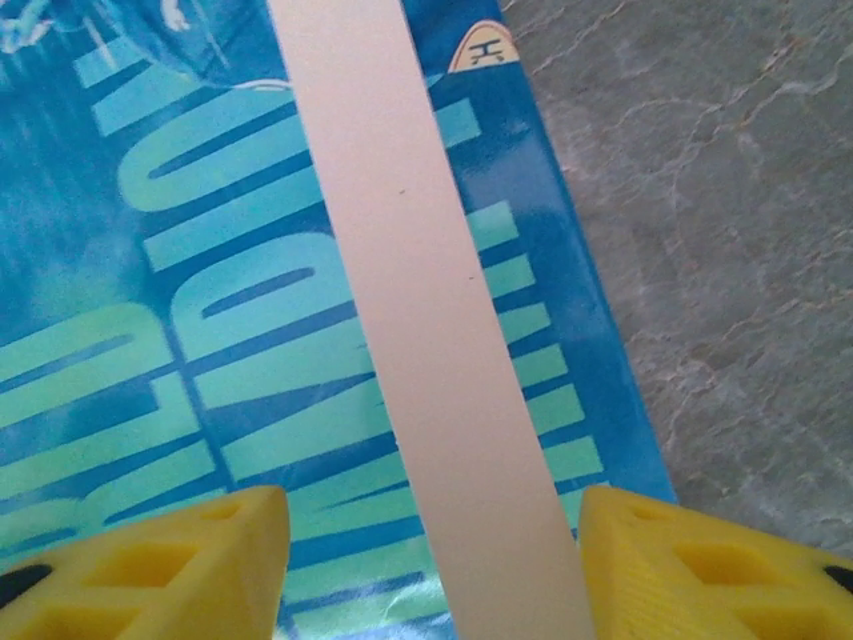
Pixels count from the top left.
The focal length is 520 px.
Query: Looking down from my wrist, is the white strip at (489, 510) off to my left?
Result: Nope.
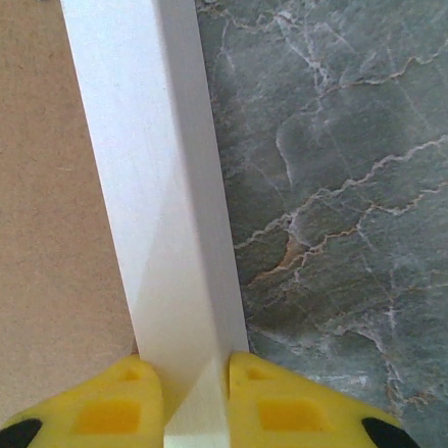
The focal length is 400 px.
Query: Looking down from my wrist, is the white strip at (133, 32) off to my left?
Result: Yep.
